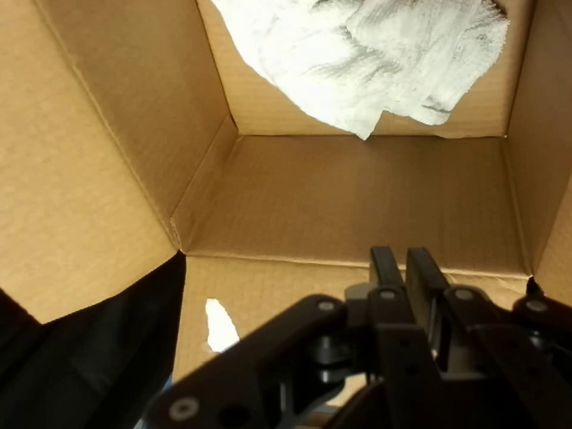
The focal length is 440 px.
From where the picture was taken, the spot at pixel x=553, y=134 is about 258 mm away.
The estimated distance from the spot at pixel x=162, y=406 to the spot at pixel x=347, y=238 is 280 mm.
Of the spot at pixel x=347, y=238 and the spot at pixel x=212, y=148, the one nearer the lens is the spot at pixel x=347, y=238.
Seen from the camera, the spot at pixel x=456, y=43 lies at a depth of 327 mm.
From where the picture was taken, the spot at pixel x=36, y=402 is about 573 mm away.
